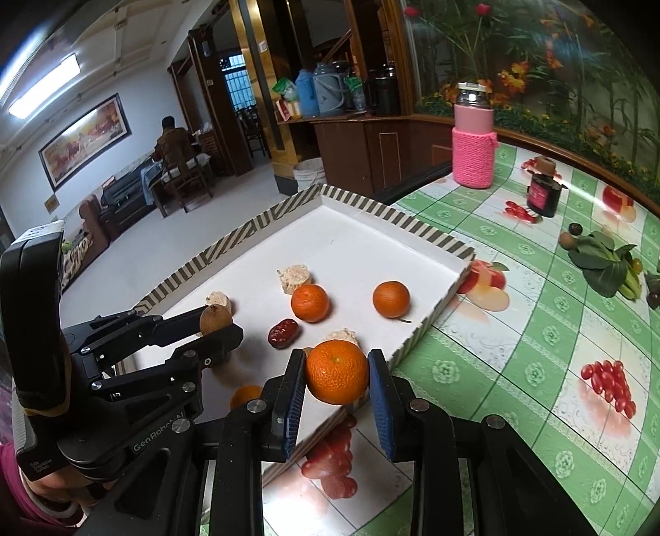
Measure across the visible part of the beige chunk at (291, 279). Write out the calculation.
Real span ≈ 2.9 cm
Edge pixels: (281, 283), (309, 273)
Span in pixels = √((309 − 281)² + (283 − 273)²) = 30 px
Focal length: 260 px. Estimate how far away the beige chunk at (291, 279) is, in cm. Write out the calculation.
Distance = focal length × real span / span in pixels = 260 × 2.9 / 30 = 25.1 cm
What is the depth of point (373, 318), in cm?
21.6
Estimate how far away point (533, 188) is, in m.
0.28
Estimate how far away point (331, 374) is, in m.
0.10
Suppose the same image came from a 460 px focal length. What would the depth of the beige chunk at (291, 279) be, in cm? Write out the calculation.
Distance = focal length × real span / span in pixels = 460 × 2.9 / 30 = 44.5 cm
